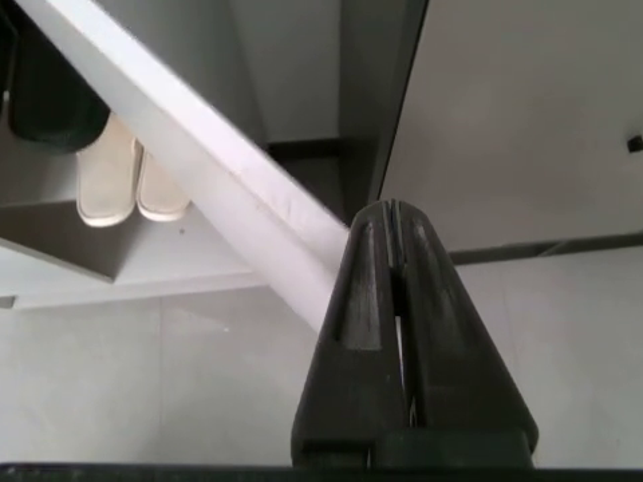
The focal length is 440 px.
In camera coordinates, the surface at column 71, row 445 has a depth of 962 mm.
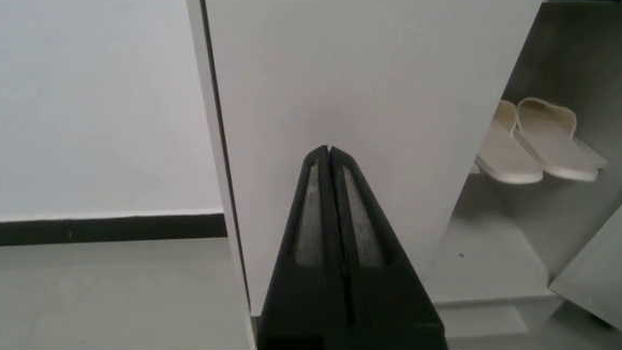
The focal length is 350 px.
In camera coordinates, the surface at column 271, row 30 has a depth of 271 mm.
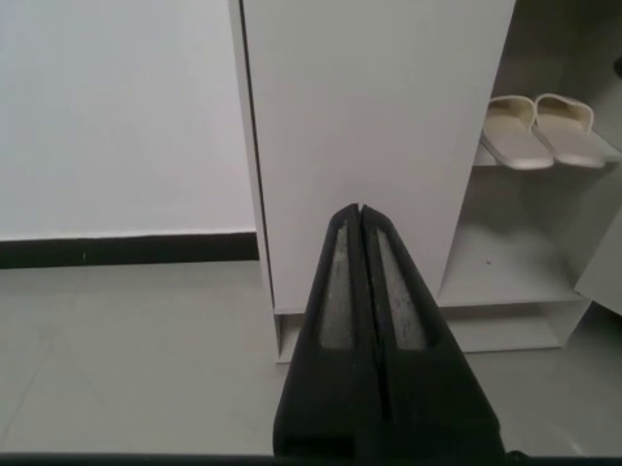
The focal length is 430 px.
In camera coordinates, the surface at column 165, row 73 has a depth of 757 mm.
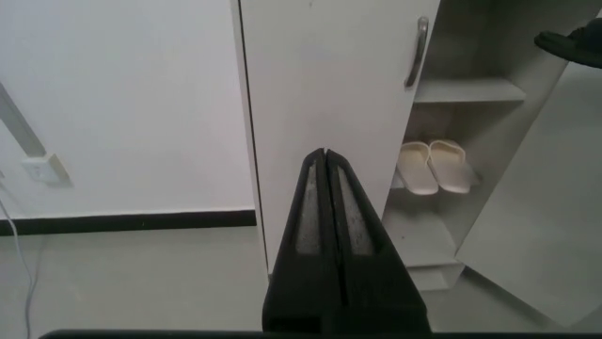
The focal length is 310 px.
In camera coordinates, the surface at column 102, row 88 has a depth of 783 mm.
